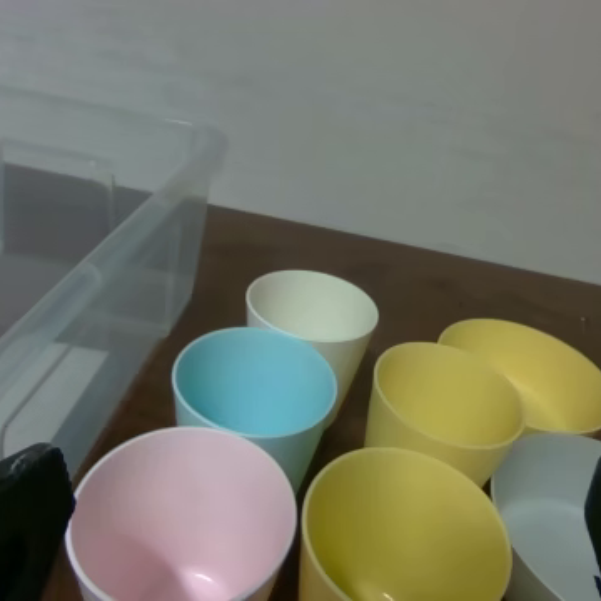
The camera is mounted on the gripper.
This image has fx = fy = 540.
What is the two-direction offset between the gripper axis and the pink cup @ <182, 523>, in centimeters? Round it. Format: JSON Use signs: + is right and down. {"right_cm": -6, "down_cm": 12}
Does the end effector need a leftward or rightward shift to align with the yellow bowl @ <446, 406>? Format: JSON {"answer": "right"}
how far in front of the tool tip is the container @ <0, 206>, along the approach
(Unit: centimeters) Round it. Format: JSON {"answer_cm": 36}
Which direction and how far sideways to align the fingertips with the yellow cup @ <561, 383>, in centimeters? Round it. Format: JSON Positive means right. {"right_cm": 17}
